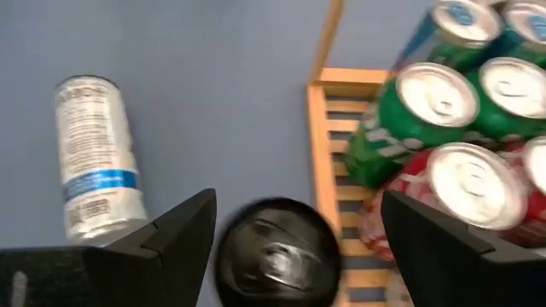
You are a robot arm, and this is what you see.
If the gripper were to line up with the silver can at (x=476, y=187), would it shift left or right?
right
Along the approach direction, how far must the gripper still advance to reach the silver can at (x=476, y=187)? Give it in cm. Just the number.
5.0
